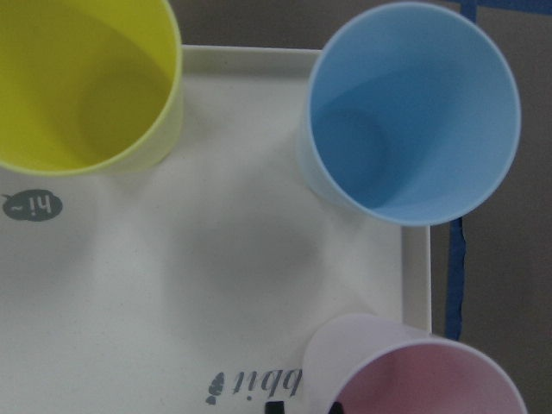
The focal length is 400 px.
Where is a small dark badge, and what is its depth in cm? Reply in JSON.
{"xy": [29, 204], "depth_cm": 20.0}
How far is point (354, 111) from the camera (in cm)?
21.5
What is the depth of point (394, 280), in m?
0.219
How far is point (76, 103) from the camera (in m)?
0.197
